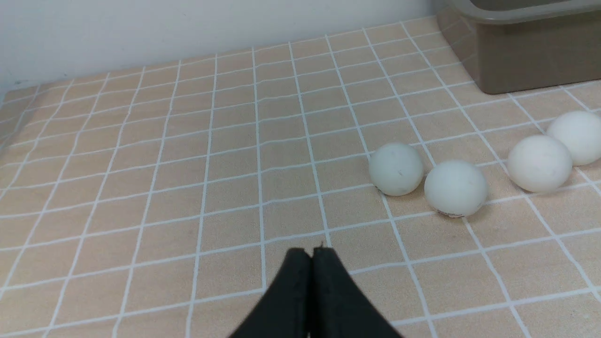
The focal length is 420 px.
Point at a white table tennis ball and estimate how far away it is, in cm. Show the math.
Pixel: (395, 162)
Edge pixels: (387, 143), (404, 194)
Apparent size = √((404 − 387)² + (194 − 143)²) = 54 px
Physical size ≈ 3.9 cm
Depth = focal length × physical size ÷ apparent size = 420 × 3.9 ÷ 54 = 30.3 cm
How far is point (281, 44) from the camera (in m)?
0.541
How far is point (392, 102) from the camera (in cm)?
41.3
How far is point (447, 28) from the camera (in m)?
0.462
